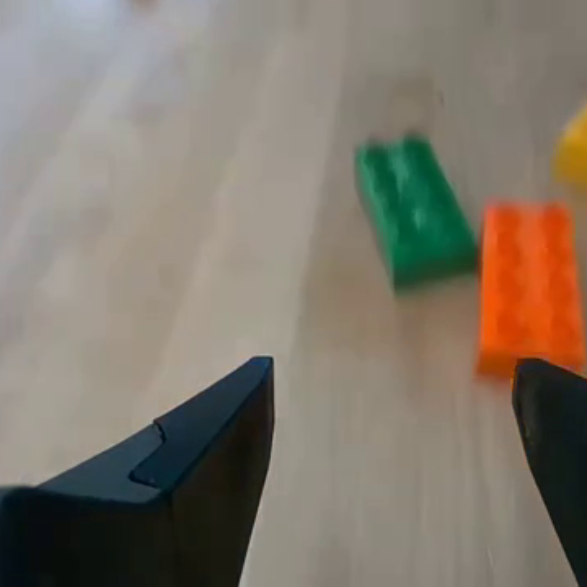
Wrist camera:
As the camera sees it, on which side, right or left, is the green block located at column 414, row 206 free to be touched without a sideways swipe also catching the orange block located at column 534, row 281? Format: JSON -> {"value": "left"}
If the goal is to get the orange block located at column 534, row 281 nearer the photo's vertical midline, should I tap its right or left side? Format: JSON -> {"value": "right"}
